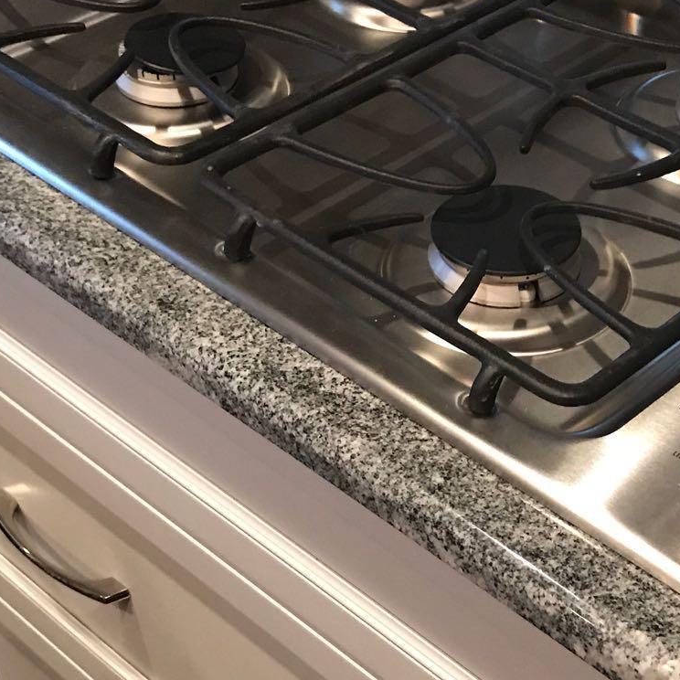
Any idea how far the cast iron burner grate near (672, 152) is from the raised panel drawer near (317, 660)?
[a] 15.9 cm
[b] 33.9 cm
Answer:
b
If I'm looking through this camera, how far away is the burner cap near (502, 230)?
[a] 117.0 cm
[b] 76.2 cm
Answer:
a
